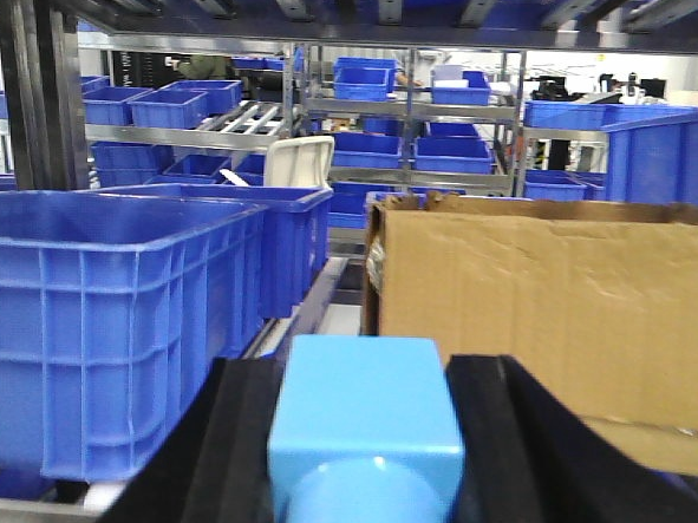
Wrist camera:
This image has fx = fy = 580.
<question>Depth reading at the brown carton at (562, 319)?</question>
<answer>About 0.439 meters.</answer>
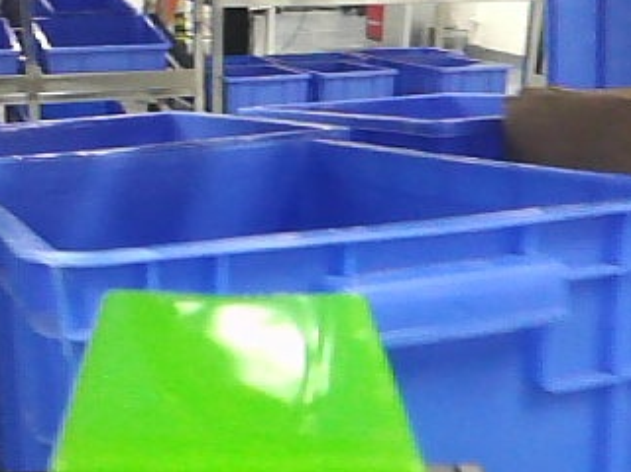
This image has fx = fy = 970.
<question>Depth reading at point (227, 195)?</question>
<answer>About 0.872 meters.</answer>
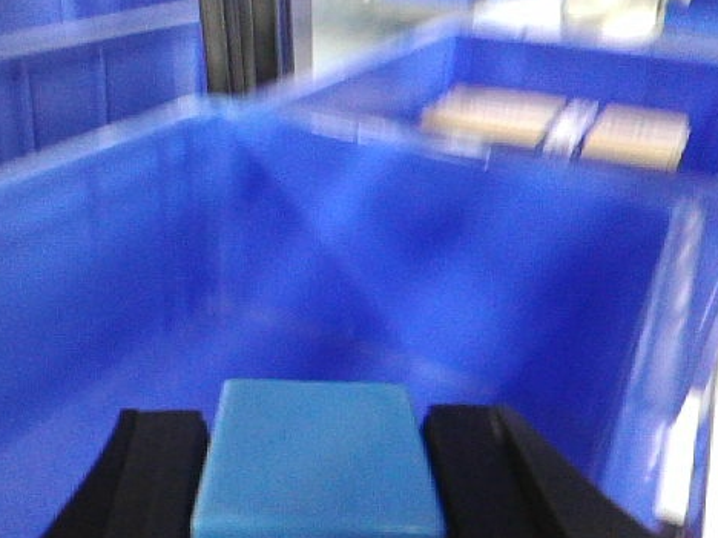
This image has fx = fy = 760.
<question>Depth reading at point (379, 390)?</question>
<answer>About 0.113 meters.</answer>
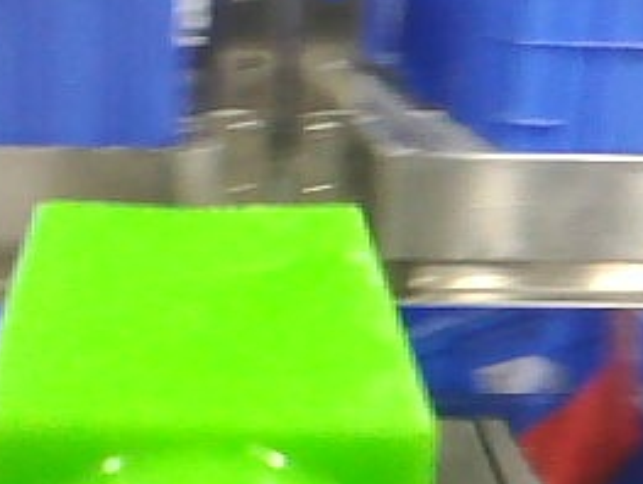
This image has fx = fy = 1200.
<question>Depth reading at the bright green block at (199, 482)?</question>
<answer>About 0.083 meters.</answer>
